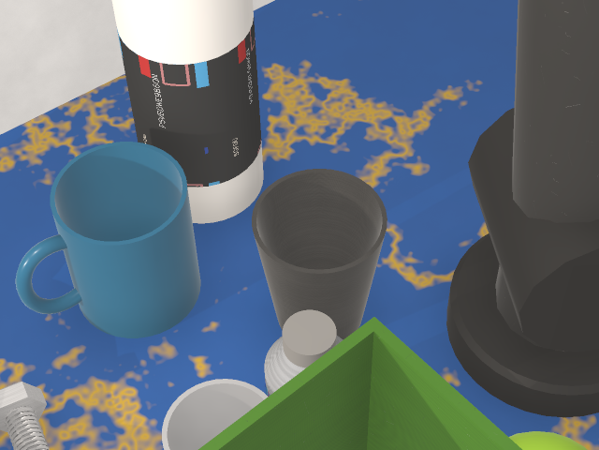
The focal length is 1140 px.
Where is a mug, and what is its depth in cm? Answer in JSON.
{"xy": [126, 271], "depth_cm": 70.5}
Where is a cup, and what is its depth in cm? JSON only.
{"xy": [320, 238], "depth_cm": 75.9}
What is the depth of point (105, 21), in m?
1.030
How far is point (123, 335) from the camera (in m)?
0.760
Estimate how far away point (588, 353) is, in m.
0.707
